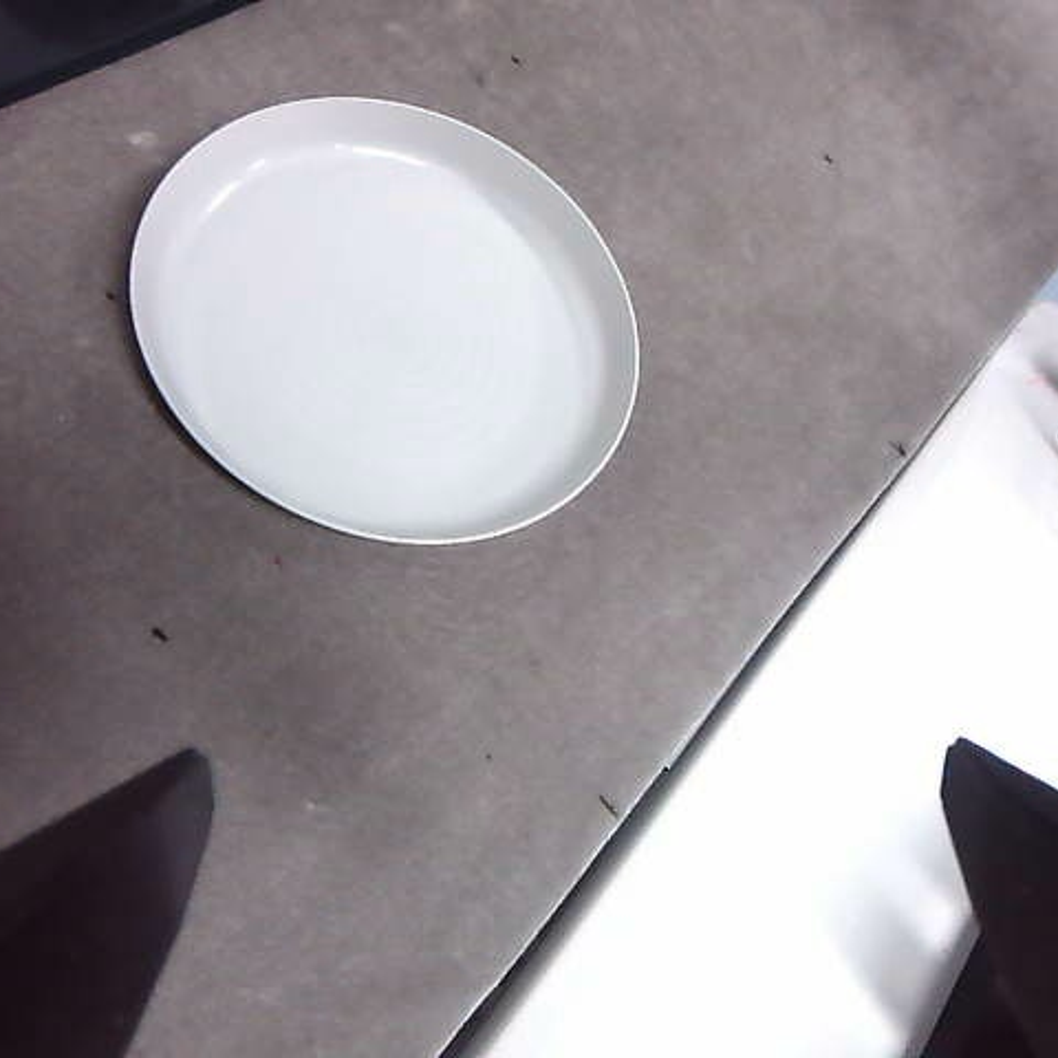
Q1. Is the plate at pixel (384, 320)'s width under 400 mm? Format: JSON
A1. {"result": true}

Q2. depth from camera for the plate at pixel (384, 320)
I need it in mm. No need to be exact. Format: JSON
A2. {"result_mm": 381}

